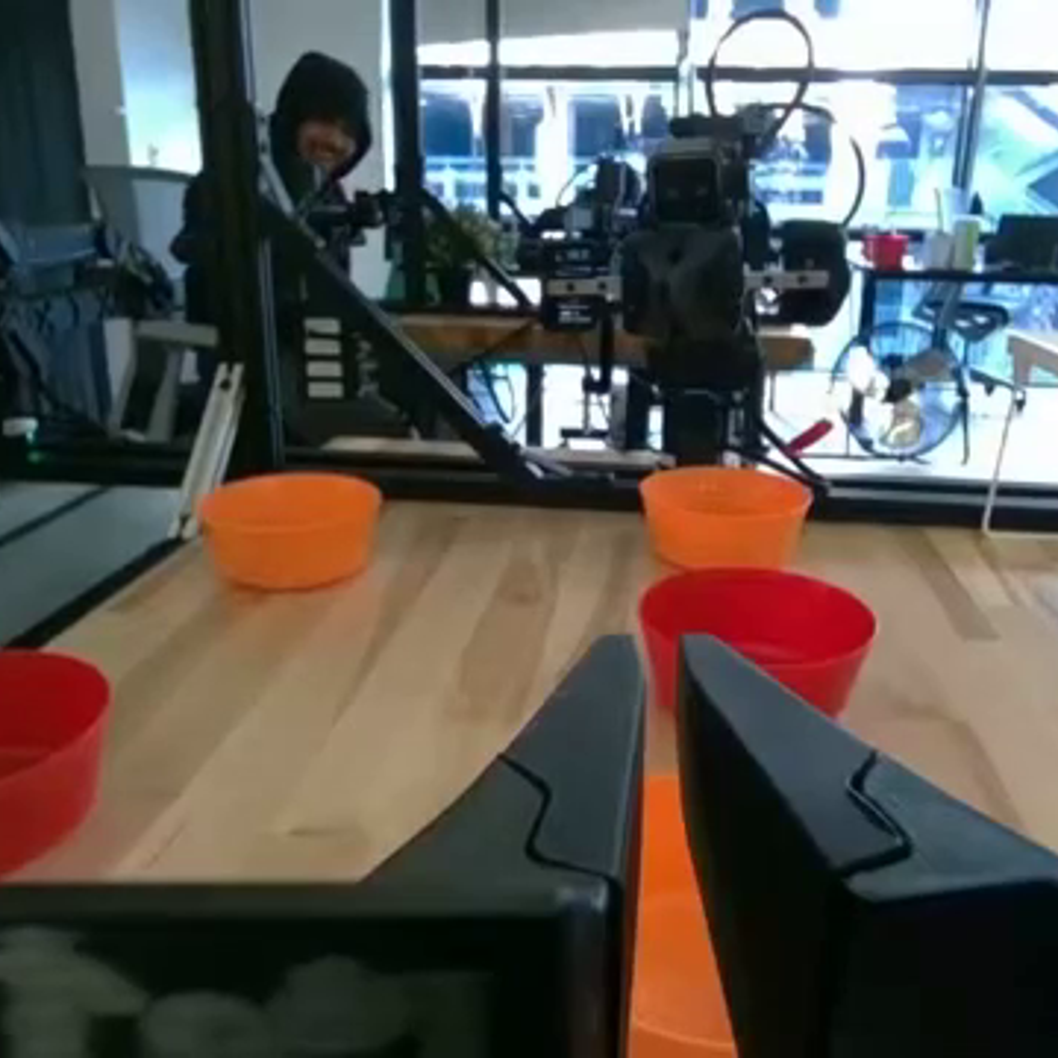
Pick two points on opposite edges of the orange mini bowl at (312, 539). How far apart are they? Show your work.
Physical span ≈ 10.5 cm
Opposite edges: (204, 531), (374, 531)
Span in pixels = 374 − 204 = 170 px
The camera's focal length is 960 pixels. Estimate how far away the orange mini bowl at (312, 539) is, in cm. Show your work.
Distance = focal length × physical span ÷ span in pixels = 960 × 10.5 ÷ 170 = 59.3 cm
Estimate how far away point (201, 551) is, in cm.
67.2
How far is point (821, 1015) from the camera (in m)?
0.064
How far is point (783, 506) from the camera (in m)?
0.672
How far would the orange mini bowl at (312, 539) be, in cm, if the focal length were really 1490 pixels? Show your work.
Distance = focal length × physical span ÷ span in pixels = 1490 × 10.5 ÷ 170 = 92.0 cm
